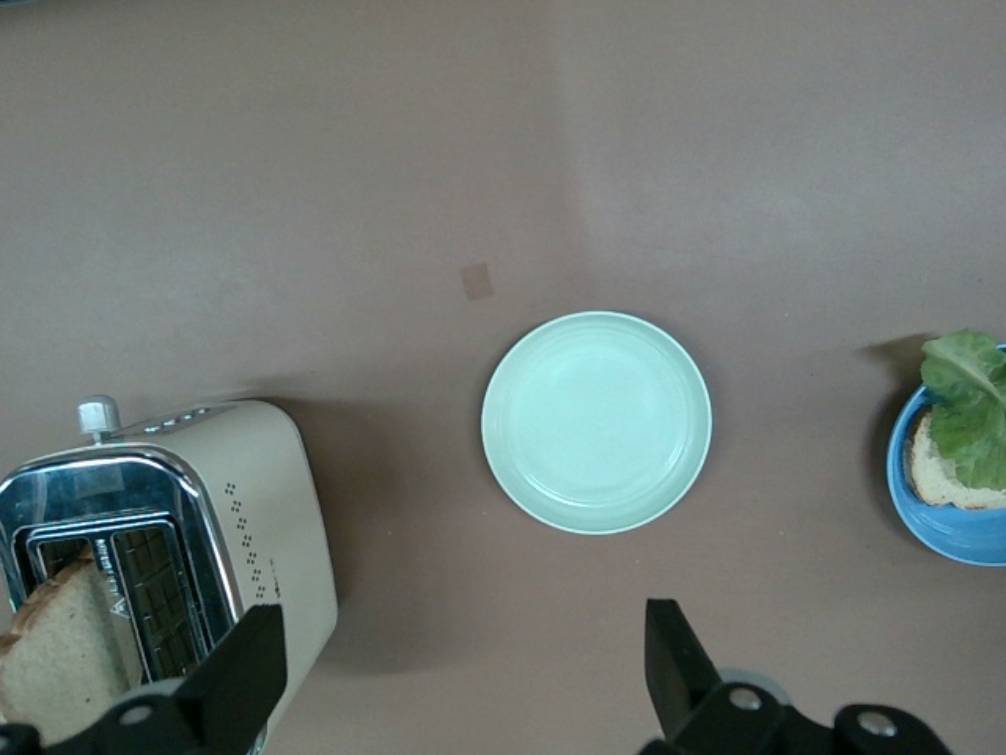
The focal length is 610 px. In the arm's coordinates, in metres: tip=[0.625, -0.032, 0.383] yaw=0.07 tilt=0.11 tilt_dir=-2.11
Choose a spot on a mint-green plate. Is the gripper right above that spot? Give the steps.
Mint-green plate: at (594, 409)
Going straight down, the gripper lands at: (523, 378)
Error right in the picture ≈ 0.063 m
Error up in the picture ≈ -0.029 m
Picture right, in the arm's axes = (cos(yaw), sin(yaw)) = (cos(0.07), sin(0.07)) = (0.998, 0.070)
Picture up, in the arm's axes = (-sin(yaw), cos(yaw)) = (-0.070, 0.998)
Move = error right × picture right + error up × picture up = 0.063 × (0.998, 0.070) + (-0.029) × (-0.070, 0.998) = (0.065, -0.025) m
New position = tip + move = (0.625, -0.032) + (0.065, -0.025) = (0.690, -0.057) m
Length of the move = √(0.065² + (-0.025)²) = 0.070 m
Lined up (within 0.02 m)? 0.070 ≥ 0.02, so no
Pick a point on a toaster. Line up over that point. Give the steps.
Toaster: at (194, 510)
Going straight down, the gripper lands at: (523, 378)
Error right in the picture ≈ -0.207 m
Error up in the picture ≈ -0.055 m
Picture right, in the arm's axes = (cos(yaw), sin(yaw)) = (cos(0.07), sin(0.07)) = (0.998, 0.070)
Picture up, in the arm's axes = (-sin(yaw), cos(yaw)) = (-0.070, 0.998)
Move = error right × picture right + error up × picture up = -0.207 × (0.998, 0.070) + (-0.055) × (-0.070, 0.998) = (-0.203, -0.069) m
New position = tip + move = (0.625, -0.032) + (-0.203, -0.069) = (0.422, -0.101) m
Length of the move = √((-0.203)² + (-0.069)²) = 0.214 m
Already lined up (within 0.02 m)? 0.214 ≥ 0.02, so no
